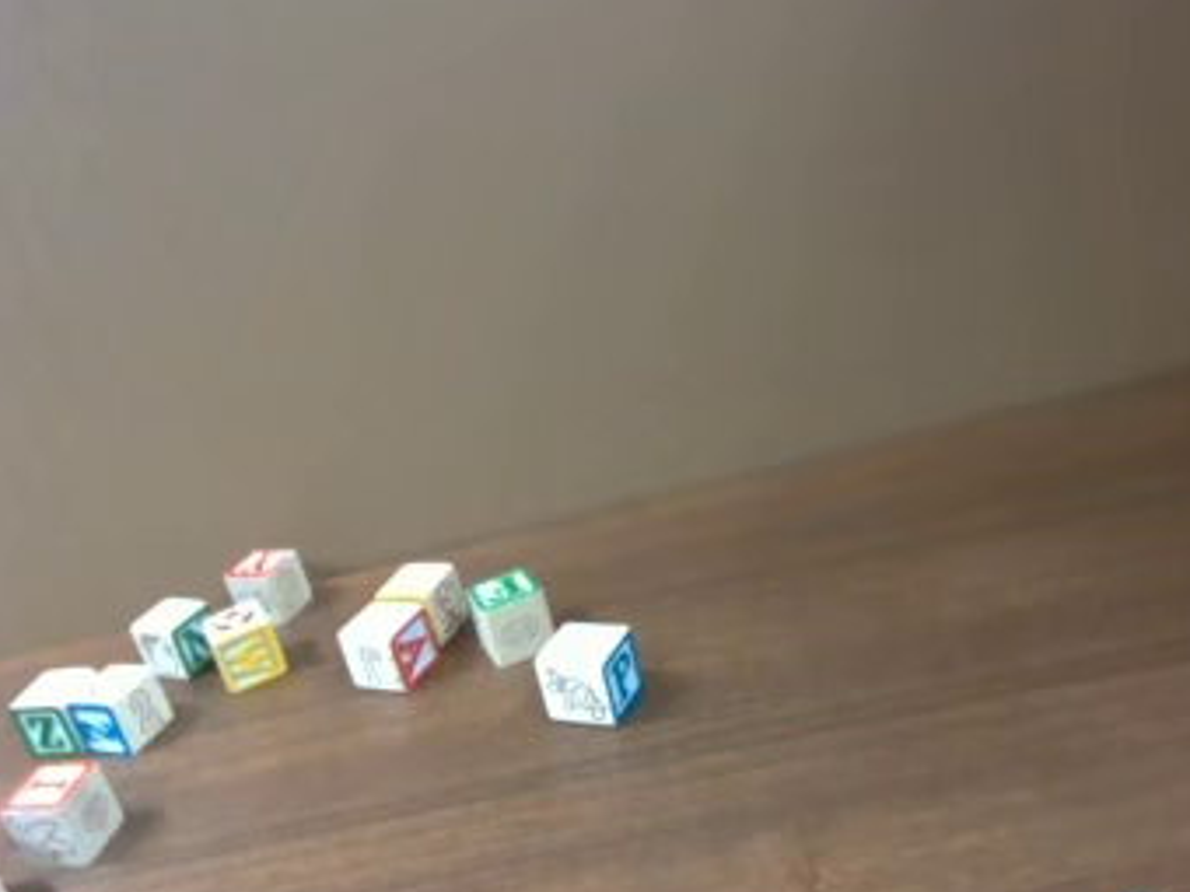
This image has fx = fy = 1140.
Side to side, the width of the plain engraved cube at x=593, y=659 is about forty-two millimetres.
Going straight from the plain engraved cube at x=593, y=659 to the pale cube at x=264, y=582 covers two hundred twenty-seven millimetres.
